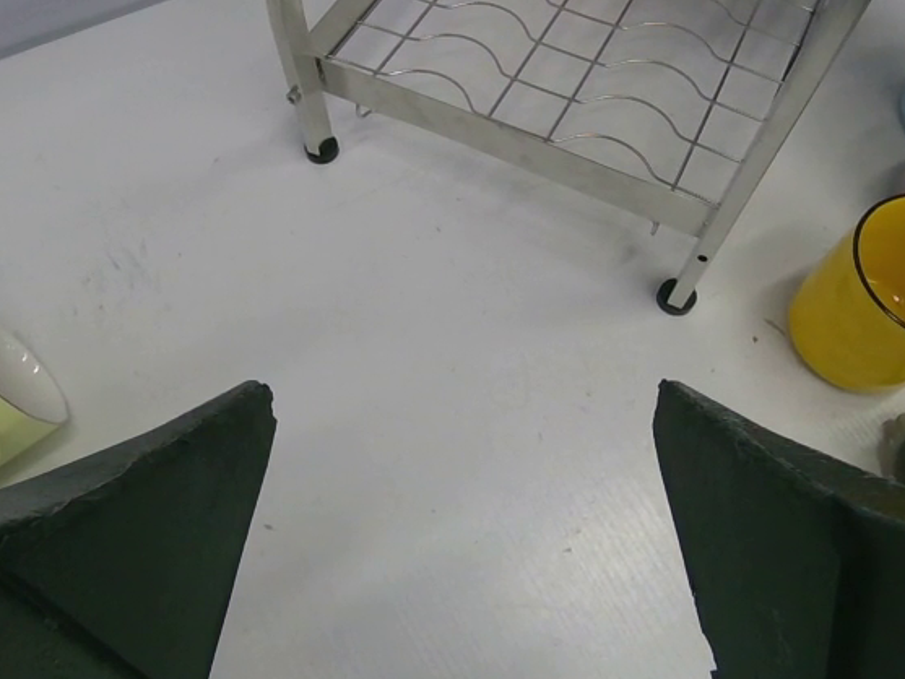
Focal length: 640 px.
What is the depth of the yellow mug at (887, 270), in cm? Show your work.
Actual size ≈ 10.2 cm
Edges: (887, 200), (887, 389)
Apparent size = 389 - 200 = 189 px
Distance from the camera = focal length · actual size / apparent size = 640 · 10.2 / 189 = 34.5 cm
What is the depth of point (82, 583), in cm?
7.5
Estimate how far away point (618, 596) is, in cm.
32.9
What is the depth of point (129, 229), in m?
0.425
